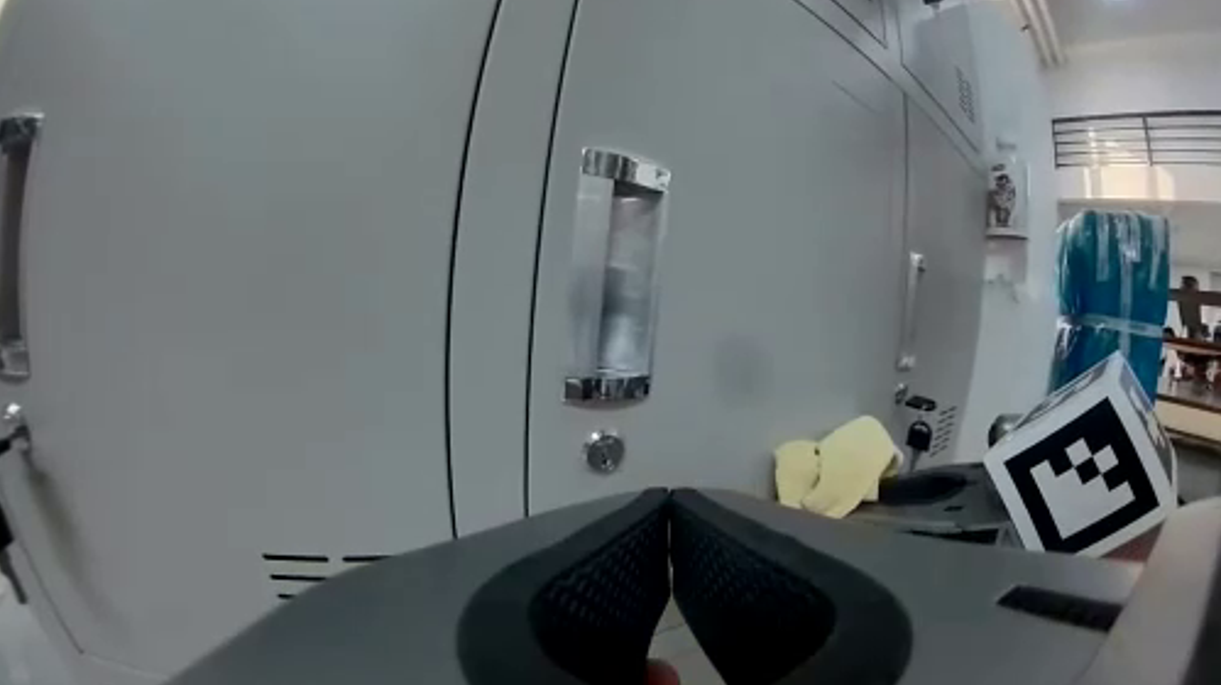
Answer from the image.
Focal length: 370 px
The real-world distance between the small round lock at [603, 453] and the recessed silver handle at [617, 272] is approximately 0.08 m.
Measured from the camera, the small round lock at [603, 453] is 0.16 m away.
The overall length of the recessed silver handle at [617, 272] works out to 0.11 m.
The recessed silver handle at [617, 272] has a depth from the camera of 0.15 m.
